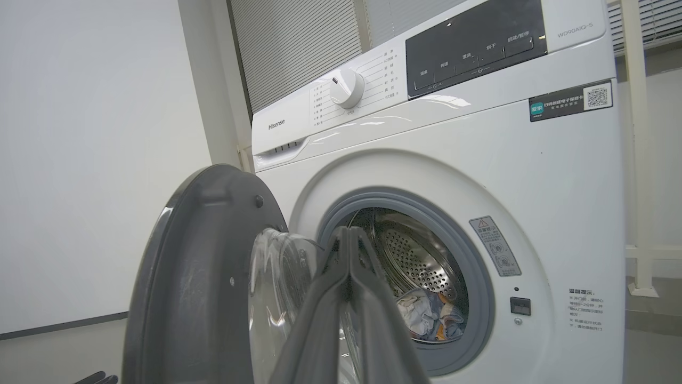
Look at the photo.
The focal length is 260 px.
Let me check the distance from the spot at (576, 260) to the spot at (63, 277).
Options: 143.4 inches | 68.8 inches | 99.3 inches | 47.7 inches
68.8 inches
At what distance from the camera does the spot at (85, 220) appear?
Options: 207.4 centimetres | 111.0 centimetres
111.0 centimetres
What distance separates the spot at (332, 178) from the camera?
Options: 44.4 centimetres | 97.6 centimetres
44.4 centimetres
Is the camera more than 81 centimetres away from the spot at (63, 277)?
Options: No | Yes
Yes
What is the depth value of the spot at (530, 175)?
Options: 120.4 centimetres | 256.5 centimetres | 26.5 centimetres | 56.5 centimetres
26.5 centimetres
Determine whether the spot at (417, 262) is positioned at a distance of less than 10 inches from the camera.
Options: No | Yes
No
